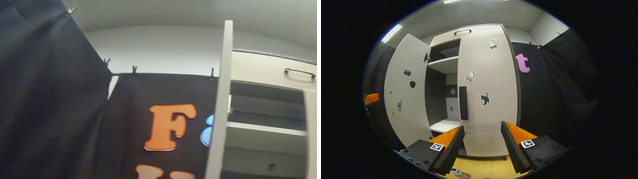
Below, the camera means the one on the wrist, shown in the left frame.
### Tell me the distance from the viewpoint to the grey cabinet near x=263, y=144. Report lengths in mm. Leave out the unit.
497

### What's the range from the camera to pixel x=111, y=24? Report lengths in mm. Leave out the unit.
3059

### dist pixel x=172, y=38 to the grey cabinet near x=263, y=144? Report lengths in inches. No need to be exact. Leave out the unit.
88

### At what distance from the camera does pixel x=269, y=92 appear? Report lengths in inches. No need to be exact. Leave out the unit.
20

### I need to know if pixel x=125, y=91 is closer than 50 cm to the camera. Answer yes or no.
no

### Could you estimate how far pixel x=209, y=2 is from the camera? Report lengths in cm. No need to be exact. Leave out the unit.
209

